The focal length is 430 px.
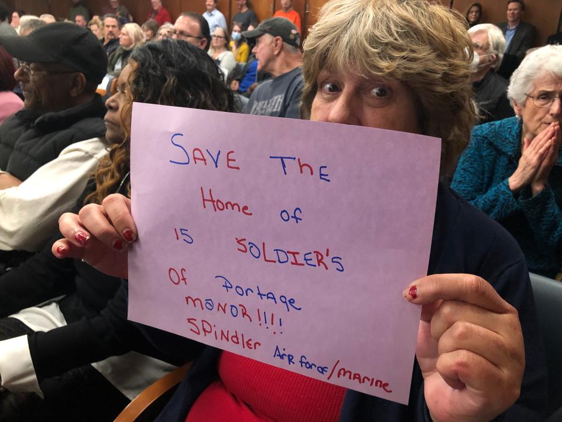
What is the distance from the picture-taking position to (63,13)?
35.8 feet

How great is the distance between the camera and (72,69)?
1.75 metres

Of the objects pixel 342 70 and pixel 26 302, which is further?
pixel 26 302

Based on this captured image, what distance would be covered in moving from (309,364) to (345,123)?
417 mm

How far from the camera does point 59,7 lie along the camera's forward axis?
10.8 metres

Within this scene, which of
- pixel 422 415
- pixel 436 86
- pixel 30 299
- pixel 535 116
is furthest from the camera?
pixel 535 116

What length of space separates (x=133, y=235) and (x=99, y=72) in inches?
56.1

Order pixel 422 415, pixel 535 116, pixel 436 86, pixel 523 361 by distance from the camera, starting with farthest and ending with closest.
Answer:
1. pixel 535 116
2. pixel 436 86
3. pixel 422 415
4. pixel 523 361

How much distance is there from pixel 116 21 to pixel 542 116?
6679mm

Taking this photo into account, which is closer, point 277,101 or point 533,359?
point 533,359

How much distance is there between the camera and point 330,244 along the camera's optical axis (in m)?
0.56

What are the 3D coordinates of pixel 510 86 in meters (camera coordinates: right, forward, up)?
(0.99, 1.86, 0.54)

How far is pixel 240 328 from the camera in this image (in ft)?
2.13

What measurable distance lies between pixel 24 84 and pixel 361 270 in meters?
1.86

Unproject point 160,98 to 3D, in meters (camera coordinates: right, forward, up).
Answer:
(-0.37, 1.33, 0.35)

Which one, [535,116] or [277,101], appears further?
[277,101]

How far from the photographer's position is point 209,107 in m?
1.41

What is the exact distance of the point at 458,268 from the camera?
72cm

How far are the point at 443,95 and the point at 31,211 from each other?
1289 millimetres

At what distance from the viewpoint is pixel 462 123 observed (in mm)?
877

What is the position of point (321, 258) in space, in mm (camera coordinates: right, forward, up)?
(54, 574, -63)

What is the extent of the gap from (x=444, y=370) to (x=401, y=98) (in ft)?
1.58

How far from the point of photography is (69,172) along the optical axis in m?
1.46
